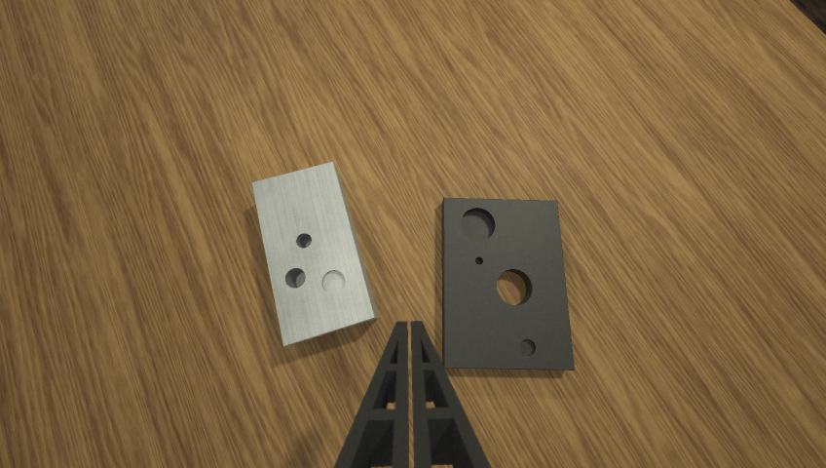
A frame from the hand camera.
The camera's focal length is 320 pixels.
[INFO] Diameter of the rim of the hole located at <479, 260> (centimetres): 0.6
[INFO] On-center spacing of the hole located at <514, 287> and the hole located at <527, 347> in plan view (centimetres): 3.9
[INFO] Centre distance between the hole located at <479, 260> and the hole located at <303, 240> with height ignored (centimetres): 11.7
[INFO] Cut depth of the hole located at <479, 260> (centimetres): 0.8
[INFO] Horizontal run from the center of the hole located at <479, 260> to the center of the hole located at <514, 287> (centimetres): 2.9
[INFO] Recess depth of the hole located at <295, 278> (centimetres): 2.0
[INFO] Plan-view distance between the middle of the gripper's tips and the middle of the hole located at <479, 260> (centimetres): 6.5
